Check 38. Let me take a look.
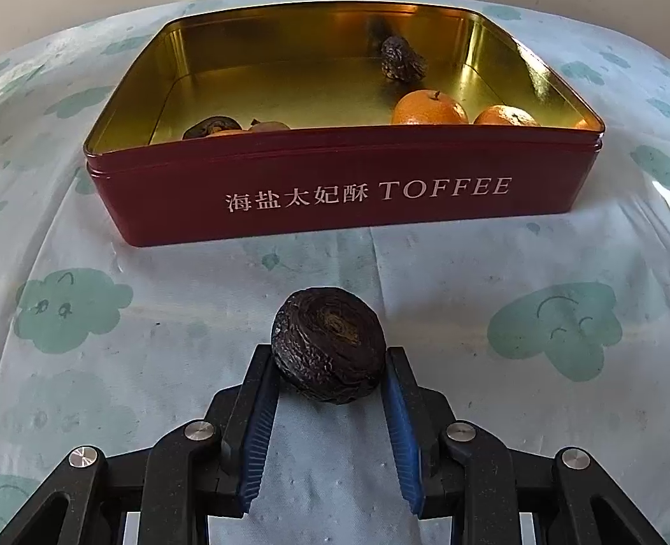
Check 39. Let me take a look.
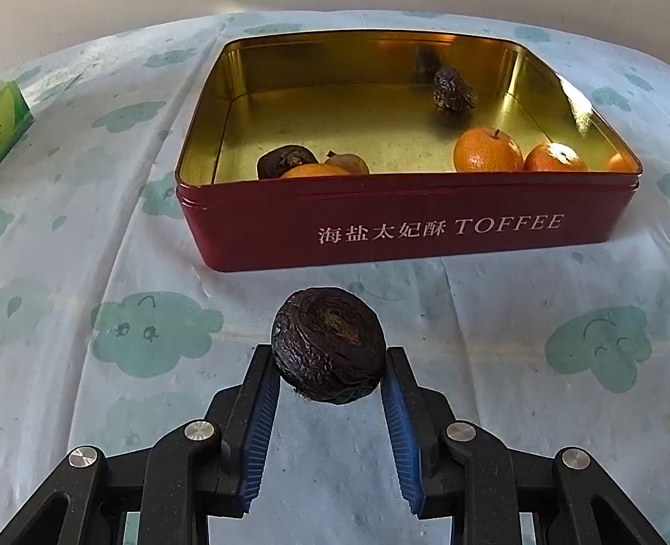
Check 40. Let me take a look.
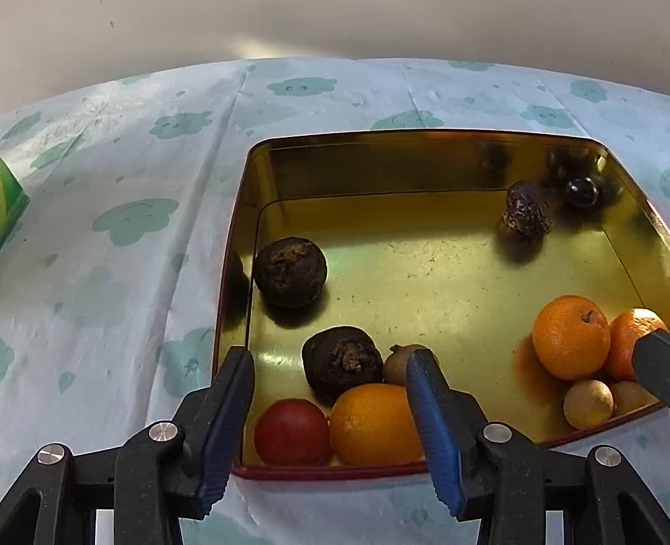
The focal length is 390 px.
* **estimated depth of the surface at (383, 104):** 13.1 inches
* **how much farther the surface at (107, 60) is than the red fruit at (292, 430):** 14.2 inches
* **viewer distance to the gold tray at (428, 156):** 9.1 inches
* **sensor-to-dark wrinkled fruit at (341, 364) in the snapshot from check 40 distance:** 6.3 inches
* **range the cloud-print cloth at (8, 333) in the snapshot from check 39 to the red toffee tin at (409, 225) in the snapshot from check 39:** 8.5 inches
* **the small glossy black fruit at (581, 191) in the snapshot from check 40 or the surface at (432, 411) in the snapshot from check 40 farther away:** the small glossy black fruit at (581, 191) in the snapshot from check 40
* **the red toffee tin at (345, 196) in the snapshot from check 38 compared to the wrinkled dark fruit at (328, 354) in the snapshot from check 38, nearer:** the wrinkled dark fruit
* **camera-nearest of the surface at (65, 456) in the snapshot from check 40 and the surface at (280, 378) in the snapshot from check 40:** the surface at (65, 456) in the snapshot from check 40
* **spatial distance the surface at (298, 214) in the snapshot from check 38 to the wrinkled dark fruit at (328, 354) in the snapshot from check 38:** 2.8 inches
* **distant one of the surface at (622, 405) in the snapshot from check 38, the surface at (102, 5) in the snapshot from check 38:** the surface at (102, 5) in the snapshot from check 38
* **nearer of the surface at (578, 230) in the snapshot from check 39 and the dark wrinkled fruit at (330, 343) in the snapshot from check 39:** the dark wrinkled fruit at (330, 343) in the snapshot from check 39
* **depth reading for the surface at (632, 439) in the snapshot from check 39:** 4.9 inches
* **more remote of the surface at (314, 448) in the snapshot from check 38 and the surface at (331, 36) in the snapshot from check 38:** the surface at (331, 36) in the snapshot from check 38
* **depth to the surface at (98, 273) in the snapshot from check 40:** 8.8 inches
